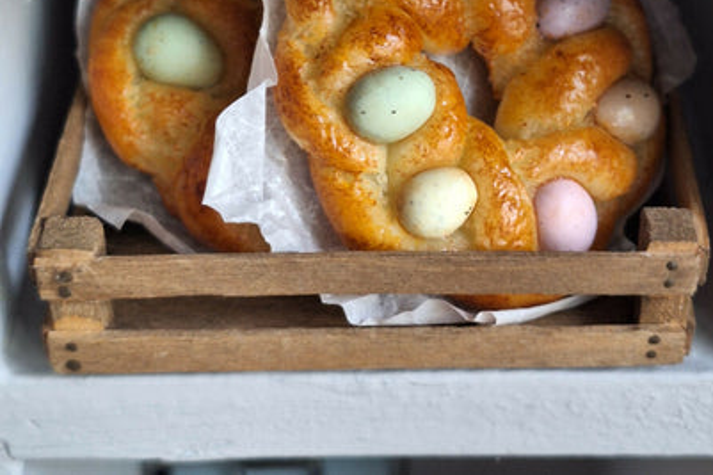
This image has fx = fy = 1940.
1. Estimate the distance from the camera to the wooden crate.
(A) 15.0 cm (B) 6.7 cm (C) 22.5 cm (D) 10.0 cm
(A) 15.0 cm
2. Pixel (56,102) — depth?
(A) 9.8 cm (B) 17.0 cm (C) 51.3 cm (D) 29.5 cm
(B) 17.0 cm
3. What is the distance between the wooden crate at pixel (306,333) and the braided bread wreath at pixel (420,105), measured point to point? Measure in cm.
2.0 cm
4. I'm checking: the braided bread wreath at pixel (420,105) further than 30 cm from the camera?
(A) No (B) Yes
(A) No
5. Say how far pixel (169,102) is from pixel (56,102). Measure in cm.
1.7 cm
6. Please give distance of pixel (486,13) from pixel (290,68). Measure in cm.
1.7 cm
